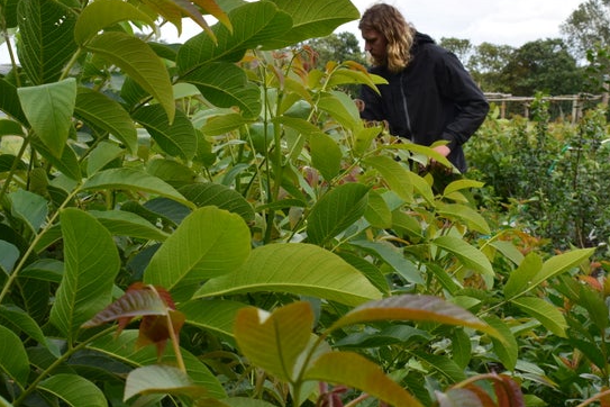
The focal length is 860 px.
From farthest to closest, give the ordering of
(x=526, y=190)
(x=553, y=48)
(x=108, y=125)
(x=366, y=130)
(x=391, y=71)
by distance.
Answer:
(x=553, y=48)
(x=526, y=190)
(x=391, y=71)
(x=366, y=130)
(x=108, y=125)

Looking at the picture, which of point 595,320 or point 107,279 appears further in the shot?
point 595,320

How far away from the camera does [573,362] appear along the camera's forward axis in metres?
2.11

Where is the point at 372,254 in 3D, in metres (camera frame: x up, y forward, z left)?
(-0.08, 1.44, -0.11)

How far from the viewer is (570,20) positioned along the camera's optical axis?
5783cm

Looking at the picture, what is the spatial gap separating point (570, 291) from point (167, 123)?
1.12m

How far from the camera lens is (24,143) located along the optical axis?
36.9 inches

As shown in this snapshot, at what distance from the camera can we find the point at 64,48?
991 mm

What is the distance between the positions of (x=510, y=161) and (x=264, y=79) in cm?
887

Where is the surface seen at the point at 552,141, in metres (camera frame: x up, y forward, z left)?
(0.71, 9.71, -2.82)

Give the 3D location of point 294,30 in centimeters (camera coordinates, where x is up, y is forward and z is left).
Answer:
(23, 114, 1)

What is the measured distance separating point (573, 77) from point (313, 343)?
165 ft

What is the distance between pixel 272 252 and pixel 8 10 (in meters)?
0.66

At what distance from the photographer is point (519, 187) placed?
30.6 feet

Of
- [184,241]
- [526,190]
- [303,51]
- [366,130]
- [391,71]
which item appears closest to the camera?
[184,241]

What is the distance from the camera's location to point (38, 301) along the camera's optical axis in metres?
1.12

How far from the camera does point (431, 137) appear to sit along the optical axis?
5.47 m

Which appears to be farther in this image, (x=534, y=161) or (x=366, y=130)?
(x=534, y=161)

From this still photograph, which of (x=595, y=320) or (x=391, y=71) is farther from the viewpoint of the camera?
(x=391, y=71)

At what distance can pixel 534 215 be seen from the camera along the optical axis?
7.49 m

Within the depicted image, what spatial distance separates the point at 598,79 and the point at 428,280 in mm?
4024

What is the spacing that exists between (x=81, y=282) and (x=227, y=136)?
1.64m

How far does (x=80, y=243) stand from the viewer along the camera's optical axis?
2.56 feet
